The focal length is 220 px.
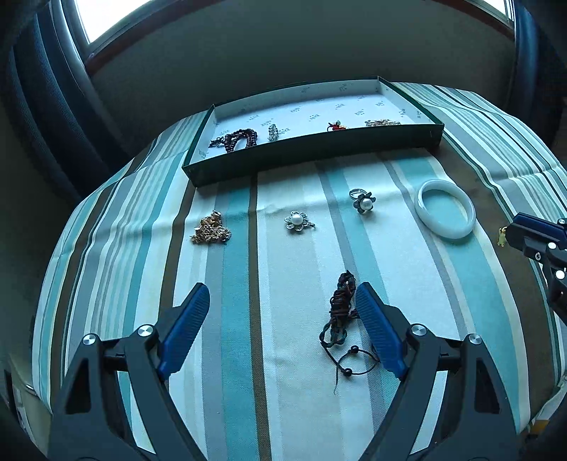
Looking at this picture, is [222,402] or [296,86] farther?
[296,86]

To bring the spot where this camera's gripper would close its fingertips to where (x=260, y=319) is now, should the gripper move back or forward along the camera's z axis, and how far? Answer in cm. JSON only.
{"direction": "forward", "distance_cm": 2.1}

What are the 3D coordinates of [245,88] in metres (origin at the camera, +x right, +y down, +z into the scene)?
(-0.135, -0.504, 0.652)

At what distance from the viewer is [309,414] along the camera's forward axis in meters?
0.104

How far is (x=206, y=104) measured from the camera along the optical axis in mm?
681

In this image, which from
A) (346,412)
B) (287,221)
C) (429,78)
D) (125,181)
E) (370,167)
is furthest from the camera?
(429,78)

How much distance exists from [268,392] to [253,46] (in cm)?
82.7

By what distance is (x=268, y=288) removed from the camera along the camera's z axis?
166 millimetres

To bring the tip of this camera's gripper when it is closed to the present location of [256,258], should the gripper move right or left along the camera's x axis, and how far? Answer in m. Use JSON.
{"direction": "left", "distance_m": 0.023}

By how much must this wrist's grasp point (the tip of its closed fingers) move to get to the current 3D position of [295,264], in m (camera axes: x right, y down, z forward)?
(0.010, -0.007, 0.043)

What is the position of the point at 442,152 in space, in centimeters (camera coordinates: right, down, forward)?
(21.0, -10.2, 21.7)

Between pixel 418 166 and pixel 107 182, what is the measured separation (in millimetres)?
648

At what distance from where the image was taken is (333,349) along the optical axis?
0.128 m

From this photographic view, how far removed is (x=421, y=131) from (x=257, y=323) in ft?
0.895

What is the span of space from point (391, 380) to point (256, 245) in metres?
0.155

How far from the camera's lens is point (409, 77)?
0.606 meters

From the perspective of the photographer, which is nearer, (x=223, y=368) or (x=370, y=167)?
(x=223, y=368)

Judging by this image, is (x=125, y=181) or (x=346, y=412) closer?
(x=346, y=412)

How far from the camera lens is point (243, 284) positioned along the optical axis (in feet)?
0.563

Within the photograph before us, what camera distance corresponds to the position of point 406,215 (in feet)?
0.582

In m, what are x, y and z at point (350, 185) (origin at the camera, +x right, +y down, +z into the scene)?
(0.069, -0.045, 0.211)

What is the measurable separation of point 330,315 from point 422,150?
0.233 m

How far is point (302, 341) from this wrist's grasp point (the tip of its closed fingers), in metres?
0.045

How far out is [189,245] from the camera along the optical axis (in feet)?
0.683

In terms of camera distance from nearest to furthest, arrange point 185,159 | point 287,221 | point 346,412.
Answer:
point 346,412, point 287,221, point 185,159

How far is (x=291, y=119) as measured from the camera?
319 millimetres

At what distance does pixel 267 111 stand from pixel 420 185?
29.4 cm
